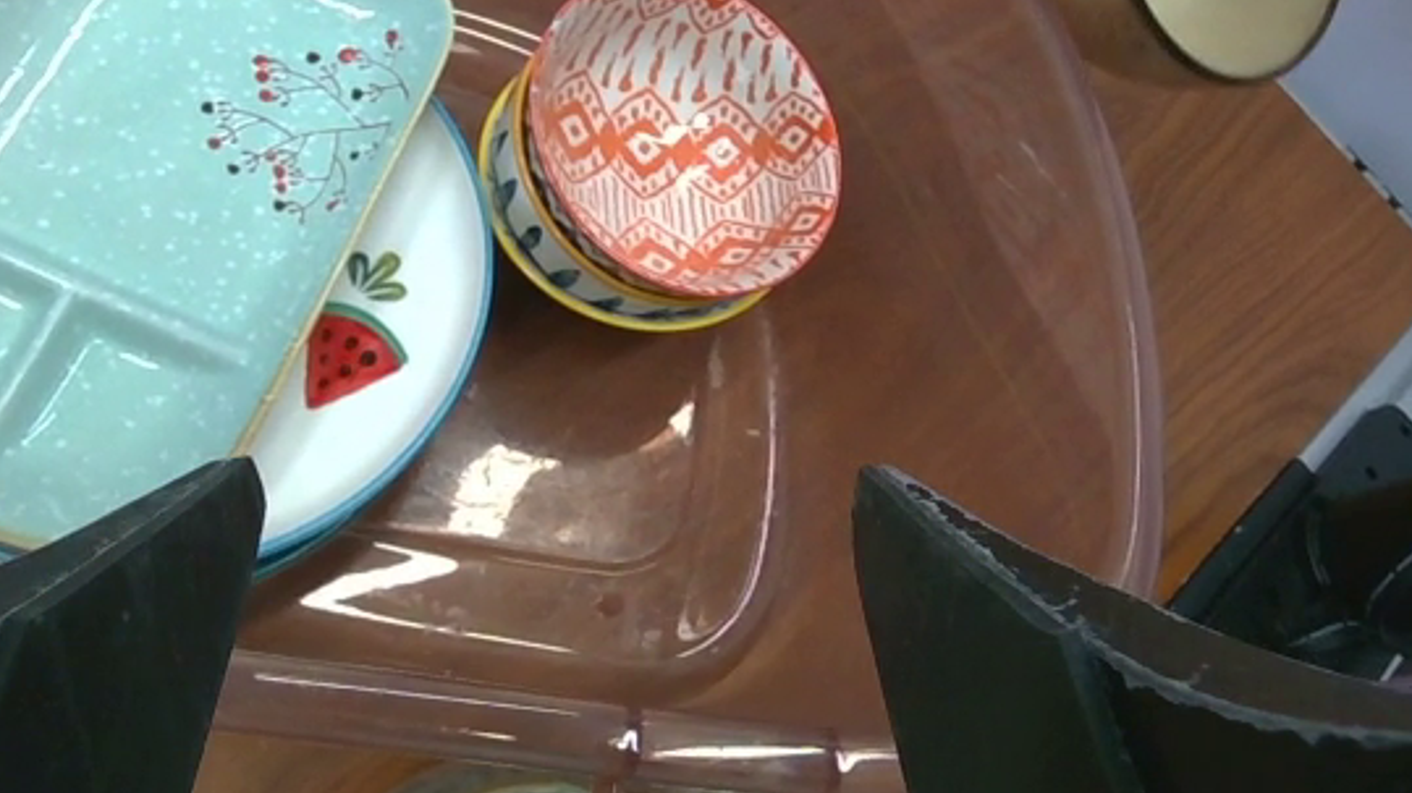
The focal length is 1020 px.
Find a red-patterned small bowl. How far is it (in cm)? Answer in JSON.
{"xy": [682, 129], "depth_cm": 39.1}
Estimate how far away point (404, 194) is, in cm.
35.0
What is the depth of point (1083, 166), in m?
0.300
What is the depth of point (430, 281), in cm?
34.3
